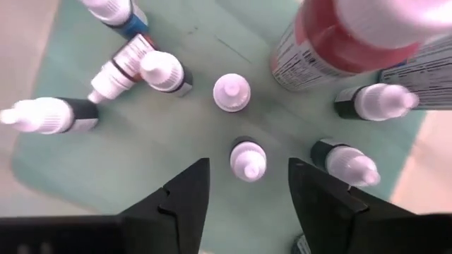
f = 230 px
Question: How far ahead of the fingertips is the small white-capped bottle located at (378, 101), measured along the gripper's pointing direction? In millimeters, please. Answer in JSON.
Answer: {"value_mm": 5}

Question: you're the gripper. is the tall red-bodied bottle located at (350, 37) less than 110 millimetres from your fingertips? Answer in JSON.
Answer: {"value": true}

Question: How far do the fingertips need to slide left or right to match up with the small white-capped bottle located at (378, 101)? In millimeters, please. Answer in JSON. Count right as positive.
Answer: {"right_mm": 58}

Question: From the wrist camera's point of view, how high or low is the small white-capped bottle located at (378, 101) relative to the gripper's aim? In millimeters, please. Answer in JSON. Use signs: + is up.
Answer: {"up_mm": 31}

